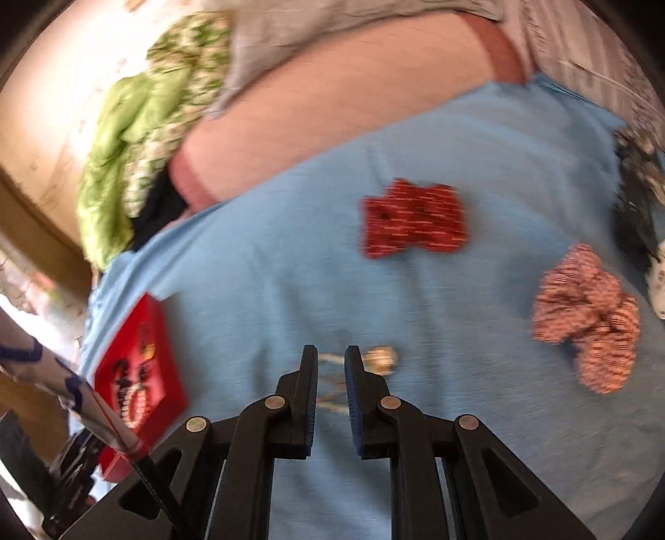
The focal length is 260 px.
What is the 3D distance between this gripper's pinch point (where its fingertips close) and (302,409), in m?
0.054

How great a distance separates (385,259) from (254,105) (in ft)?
1.276

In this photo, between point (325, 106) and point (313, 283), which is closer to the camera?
point (313, 283)

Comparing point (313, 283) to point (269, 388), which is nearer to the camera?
point (269, 388)

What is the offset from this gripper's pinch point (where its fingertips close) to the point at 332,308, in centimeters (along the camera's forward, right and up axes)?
(8.2, 0.3, 1.8)

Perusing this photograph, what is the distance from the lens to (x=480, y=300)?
15.6 centimetres

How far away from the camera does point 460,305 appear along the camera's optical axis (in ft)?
0.532

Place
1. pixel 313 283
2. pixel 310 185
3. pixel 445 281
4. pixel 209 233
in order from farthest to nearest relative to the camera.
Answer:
pixel 209 233 > pixel 310 185 > pixel 313 283 > pixel 445 281

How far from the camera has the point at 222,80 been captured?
1.093 ft

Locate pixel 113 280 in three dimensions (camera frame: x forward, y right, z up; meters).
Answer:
(0.552, -0.629, 0.018)

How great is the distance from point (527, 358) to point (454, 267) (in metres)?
0.089

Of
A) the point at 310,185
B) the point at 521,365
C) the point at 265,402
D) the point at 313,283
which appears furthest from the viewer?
the point at 310,185

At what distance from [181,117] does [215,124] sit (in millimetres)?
87

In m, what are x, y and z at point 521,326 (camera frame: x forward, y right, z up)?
(0.132, 0.128, -0.026)

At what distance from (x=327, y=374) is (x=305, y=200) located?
0.746ft

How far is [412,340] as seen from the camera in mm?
166

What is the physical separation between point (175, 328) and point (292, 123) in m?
0.389

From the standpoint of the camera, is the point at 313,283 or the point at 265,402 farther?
the point at 313,283

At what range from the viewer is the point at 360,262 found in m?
0.223

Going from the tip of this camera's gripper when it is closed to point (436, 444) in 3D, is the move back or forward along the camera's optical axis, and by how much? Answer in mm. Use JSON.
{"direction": "back", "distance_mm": 67}

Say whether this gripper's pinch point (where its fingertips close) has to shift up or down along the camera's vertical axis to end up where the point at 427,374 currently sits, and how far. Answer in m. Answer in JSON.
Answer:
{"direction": "down", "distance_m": 0.020}

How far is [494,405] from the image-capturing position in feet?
0.385

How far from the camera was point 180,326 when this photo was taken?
1.010 ft

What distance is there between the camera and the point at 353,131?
38.9 centimetres

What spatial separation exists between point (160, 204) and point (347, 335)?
0.628m

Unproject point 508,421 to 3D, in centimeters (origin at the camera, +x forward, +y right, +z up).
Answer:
(10.7, 10.7, -8.0)

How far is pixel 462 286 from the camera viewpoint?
168mm
